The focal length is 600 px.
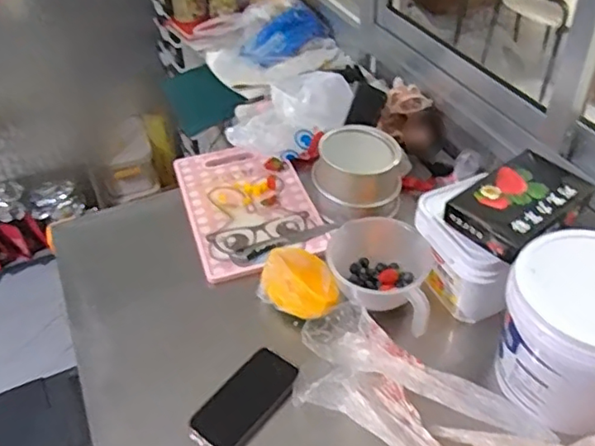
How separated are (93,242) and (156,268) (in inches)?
7.15

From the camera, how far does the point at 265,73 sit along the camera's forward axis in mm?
1474

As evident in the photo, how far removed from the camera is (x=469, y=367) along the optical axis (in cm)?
89.6

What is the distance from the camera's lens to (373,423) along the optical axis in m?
0.733

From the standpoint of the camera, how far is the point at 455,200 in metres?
0.844

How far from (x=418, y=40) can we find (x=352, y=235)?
652mm

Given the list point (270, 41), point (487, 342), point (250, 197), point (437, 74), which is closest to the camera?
point (487, 342)

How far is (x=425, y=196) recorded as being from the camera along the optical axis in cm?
89.7

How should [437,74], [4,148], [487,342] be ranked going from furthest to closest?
[4,148] > [437,74] > [487,342]

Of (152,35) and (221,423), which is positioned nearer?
(221,423)

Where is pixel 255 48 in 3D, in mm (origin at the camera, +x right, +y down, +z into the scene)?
(-111, -466, 1594)

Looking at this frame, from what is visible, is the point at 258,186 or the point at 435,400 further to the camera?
the point at 258,186

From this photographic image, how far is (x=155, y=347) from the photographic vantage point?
2.957 ft

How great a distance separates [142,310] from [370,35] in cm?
82.9

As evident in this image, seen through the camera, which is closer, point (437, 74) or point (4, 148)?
point (437, 74)

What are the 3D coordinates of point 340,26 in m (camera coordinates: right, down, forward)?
(0.115, -0.526, 1.598)

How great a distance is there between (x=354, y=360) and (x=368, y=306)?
0.374ft

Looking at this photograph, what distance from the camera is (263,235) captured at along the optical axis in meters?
1.026

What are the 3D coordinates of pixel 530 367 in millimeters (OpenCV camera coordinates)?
(292, 181, 739)

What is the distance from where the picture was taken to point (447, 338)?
92.8 cm

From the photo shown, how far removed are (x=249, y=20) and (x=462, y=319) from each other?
3.399 ft

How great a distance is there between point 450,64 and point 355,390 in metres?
0.909

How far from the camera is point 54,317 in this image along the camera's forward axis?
5.892 feet
